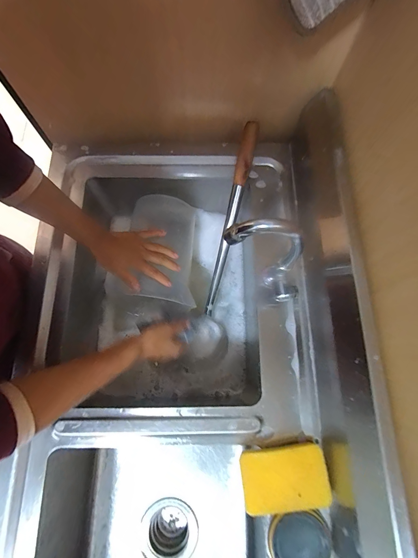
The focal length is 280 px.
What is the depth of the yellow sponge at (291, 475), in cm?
37.6
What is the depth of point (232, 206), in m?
0.532
